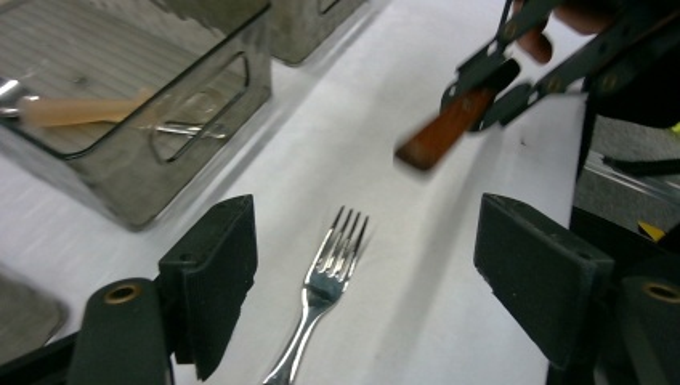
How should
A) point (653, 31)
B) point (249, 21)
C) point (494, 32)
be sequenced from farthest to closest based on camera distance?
point (494, 32) → point (249, 21) → point (653, 31)

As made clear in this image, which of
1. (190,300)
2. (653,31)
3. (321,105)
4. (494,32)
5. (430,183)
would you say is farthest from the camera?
(494,32)

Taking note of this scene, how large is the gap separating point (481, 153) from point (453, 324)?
0.454ft

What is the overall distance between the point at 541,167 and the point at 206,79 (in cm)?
25.1

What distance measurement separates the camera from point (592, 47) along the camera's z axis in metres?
0.162

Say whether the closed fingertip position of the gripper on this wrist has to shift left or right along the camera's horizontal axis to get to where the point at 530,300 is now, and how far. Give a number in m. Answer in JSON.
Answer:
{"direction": "right", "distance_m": 0.033}

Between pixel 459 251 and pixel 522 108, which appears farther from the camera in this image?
pixel 459 251

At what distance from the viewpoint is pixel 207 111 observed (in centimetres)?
26.1

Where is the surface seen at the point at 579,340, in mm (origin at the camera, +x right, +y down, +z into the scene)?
(46, 28, 66)

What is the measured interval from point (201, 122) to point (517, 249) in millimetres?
233

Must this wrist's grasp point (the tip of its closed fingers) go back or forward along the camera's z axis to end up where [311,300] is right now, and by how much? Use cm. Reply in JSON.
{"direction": "forward", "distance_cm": 8.5}

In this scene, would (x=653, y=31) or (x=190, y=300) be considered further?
(x=653, y=31)

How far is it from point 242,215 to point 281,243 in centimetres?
13.2

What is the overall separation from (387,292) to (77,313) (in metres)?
0.169

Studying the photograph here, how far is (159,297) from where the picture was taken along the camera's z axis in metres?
0.065

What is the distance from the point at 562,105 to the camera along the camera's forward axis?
316 millimetres

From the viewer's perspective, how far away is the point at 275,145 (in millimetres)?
257

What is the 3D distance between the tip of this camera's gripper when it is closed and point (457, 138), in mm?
83

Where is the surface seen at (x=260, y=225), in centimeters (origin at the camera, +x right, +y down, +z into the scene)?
(-5.1, 2.1, 22.2)

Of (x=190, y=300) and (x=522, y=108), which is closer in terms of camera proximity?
(x=190, y=300)

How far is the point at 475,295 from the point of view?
21.3cm

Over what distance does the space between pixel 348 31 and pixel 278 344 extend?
287mm

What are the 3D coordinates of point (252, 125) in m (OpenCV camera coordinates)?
(-0.066, -0.051, 0.264)

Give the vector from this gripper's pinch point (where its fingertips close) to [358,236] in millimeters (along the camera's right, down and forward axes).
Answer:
(2, 21, 111)

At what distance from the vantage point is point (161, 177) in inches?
7.92

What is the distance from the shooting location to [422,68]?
1.057 ft

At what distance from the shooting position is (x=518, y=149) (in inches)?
11.06
